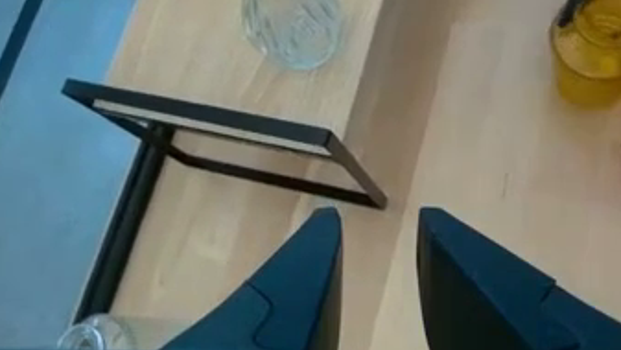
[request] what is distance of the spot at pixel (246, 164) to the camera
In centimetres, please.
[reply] 55.4 centimetres
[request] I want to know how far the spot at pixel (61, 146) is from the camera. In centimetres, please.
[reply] 168.5 centimetres
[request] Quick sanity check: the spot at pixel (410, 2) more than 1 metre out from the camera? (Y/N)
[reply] N
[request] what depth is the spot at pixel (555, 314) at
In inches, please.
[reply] 2.7 inches
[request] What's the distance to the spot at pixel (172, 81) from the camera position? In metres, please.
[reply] 0.424 metres
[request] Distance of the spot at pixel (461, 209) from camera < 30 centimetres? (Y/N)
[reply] N
